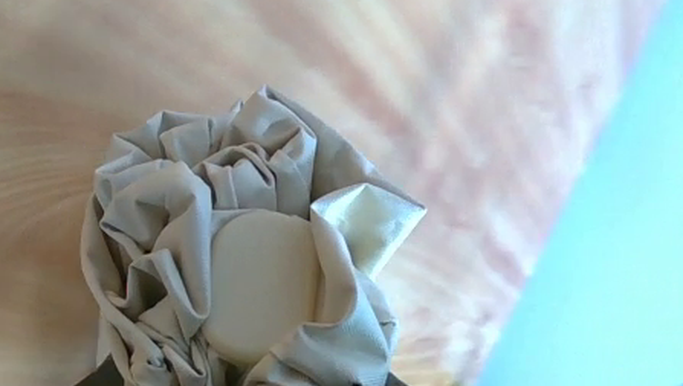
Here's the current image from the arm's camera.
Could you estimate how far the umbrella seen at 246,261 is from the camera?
9.5 cm
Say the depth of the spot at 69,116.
16.1 cm
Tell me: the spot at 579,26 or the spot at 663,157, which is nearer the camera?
the spot at 579,26
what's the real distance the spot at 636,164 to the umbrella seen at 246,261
82.1 cm
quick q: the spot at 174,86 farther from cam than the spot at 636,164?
no
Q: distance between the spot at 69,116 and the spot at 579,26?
46.2 cm
